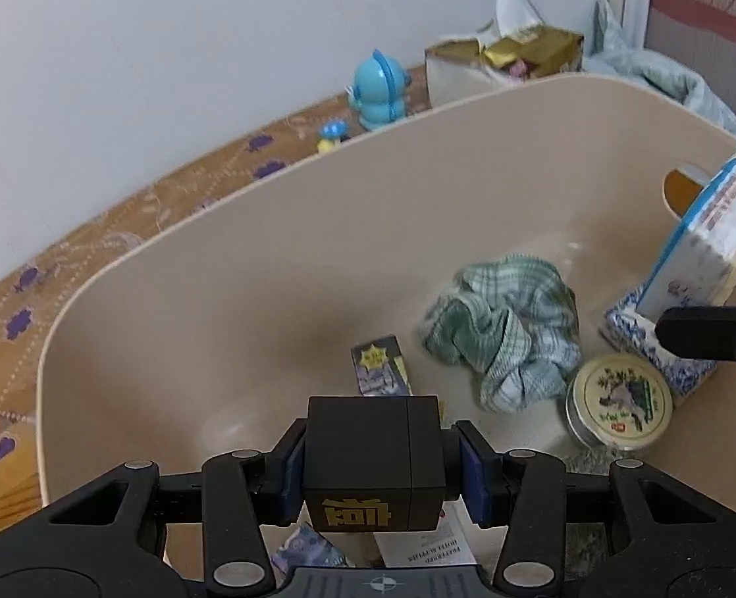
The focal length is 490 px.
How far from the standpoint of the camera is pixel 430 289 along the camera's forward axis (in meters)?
0.270

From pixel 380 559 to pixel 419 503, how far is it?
81 mm

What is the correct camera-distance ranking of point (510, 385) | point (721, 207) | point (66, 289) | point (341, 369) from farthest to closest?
point (66, 289) > point (341, 369) > point (510, 385) > point (721, 207)

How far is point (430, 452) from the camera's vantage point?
12.3 centimetres

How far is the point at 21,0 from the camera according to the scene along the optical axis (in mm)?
253

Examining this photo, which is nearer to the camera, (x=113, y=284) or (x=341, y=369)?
(x=113, y=284)

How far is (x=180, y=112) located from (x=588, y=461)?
0.417 meters

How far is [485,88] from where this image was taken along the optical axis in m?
0.374

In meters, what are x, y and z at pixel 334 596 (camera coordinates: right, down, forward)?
(-0.005, 0.039, 0.056)

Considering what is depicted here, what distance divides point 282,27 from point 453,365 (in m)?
0.353

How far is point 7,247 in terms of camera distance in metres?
0.365

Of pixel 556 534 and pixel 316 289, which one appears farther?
pixel 316 289

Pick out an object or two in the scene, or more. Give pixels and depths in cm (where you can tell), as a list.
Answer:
- blue-and-white patterned box (659, 354)
- tissue pack (715, 226): 10.5 cm
- small purple box (381, 368): 23.2 cm
- gold tissue box (525, 52): 36.1 cm
- round tin (620, 404): 20.4 cm
- green checked cloth (508, 331): 21.3 cm

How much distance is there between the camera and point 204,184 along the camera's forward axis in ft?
1.333

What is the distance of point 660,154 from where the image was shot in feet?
0.716

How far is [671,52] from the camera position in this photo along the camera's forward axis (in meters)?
0.588

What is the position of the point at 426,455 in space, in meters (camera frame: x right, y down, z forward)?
(0.015, 0.041, 0.123)

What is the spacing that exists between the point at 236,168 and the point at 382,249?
238mm
